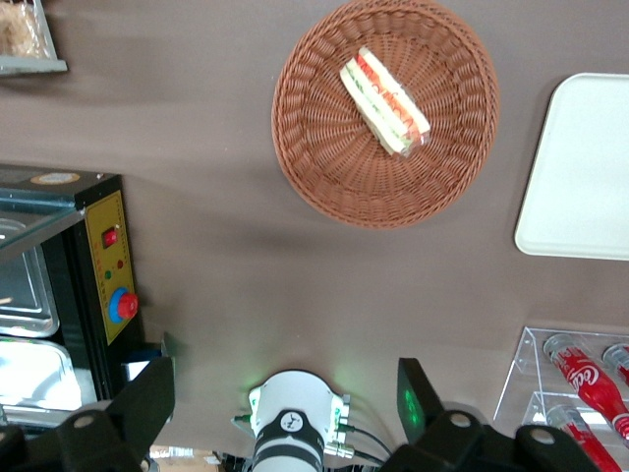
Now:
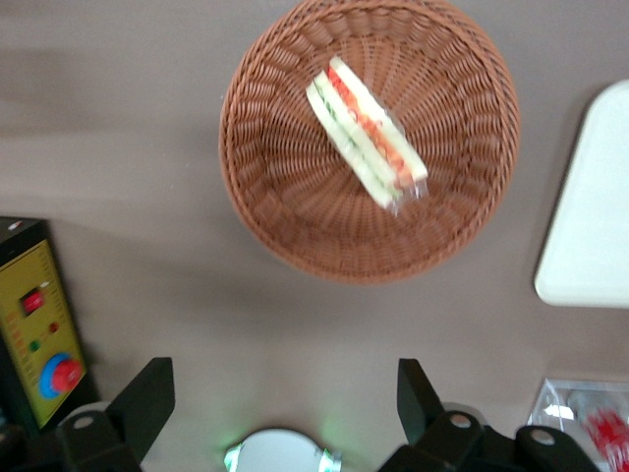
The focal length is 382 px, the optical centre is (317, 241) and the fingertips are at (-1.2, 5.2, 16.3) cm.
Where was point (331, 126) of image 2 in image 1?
[359, 96]
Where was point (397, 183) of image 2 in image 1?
[408, 135]
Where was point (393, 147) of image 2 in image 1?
[406, 110]
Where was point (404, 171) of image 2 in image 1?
[413, 126]
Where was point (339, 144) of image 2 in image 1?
[365, 109]
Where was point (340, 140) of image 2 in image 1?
[365, 106]
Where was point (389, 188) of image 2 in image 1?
[402, 138]
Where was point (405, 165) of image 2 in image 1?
[414, 122]
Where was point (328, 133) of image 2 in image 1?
[356, 102]
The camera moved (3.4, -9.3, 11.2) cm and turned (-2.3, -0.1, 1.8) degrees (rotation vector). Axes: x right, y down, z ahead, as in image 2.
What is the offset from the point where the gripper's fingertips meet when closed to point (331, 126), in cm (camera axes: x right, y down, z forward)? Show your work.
In image 1: (359, 96)
Lens distortion: small
With the camera's turn undone = (359, 96) rotated by (2.3, 0.1, -1.8) degrees = (355, 77)
Parallax in y = 77 − 126 = -49 px
Pixels from centre = 77 − 241 = -164 px
Depth = (focal length × move down − pixels from centre × move ahead) / parallax = (382 × (-9.3) − (-164) × 11.2) / (-49) = (-3552.6 − (-1836.8)) / (-49) = -1715.8 / (-49) = 35.0 cm
Right of the camera = (x − centre x) × depth / focal length = (331 − 317) × 35.0 / 382 = 1.3 cm
Down from the camera = (y − centre y) × depth / focal length = (126 − 241) × 35.0 / 382 = -10.5 cm
From the fingertips = (right, down, depth) − fingertips = (1.3, -10.5, 35.0) − (-1.2, 5.2, 16.3) = (2.5, -15.7, 18.7) cm
Between the fingers? no
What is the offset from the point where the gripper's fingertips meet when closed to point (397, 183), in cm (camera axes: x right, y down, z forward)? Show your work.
In image 1: (408, 135)
Lens distortion: small
With the camera's turn undone = (408, 135) rotated by (2.3, 0.1, -1.8) degrees = (406, 115)
Parallax in y = 115 − 183 = -68 px
Pixels from centre = 115 − 241 = -126 px
Depth = (focal length × move down − pixels from centre × move ahead) / parallax = (382 × (-9.3) − (-126) × 11.2) / (-68) = (-3552.6 − (-1411.2)) / (-68) = -2141.4 / (-68) = 31.5 cm
Right of the camera = (x − centre x) × depth / focal length = (397 − 317) × 31.5 / 382 = 6.6 cm
Down from the camera = (y − centre y) × depth / focal length = (183 − 241) × 31.5 / 382 = -4.8 cm
From the fingertips = (right, down, depth) − fingertips = (6.6, -4.8, 31.5) − (-1.2, 5.2, 16.3) = (7.8, -10.0, 15.2) cm
Between the fingers? no
